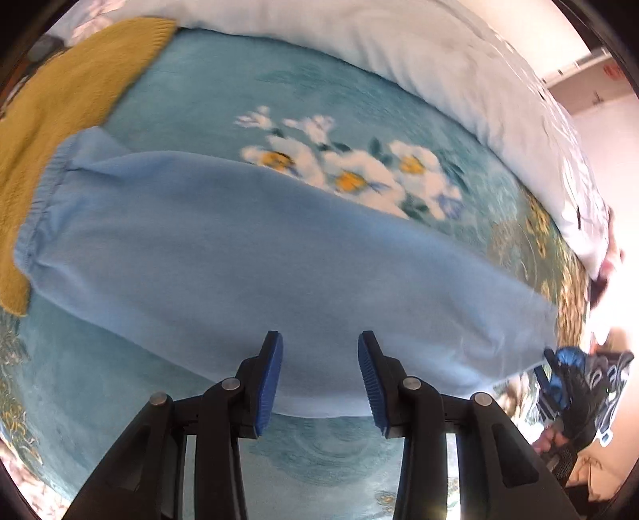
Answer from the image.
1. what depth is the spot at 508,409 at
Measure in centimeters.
24.2 centimeters
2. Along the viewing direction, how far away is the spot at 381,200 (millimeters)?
210 millimeters
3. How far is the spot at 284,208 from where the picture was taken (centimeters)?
16.7 centimeters
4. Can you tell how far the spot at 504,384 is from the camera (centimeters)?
23.7 centimeters
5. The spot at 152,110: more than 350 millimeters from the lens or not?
no
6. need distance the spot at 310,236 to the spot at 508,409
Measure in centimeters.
37.9 centimeters
